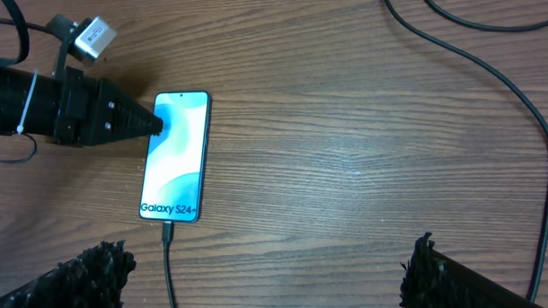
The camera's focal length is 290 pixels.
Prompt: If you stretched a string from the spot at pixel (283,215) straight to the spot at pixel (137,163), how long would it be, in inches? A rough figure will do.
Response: Estimated: 8 in.

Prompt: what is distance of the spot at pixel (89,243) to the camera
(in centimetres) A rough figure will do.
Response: 35 cm from the camera.

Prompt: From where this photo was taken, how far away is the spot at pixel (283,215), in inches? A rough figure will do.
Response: Close to 13 in.

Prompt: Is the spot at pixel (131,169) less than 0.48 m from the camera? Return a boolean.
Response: true

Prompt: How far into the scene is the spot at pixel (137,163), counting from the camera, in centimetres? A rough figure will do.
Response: Approximately 36 cm.

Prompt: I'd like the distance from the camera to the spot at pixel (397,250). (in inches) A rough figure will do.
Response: 11 in, roughly.

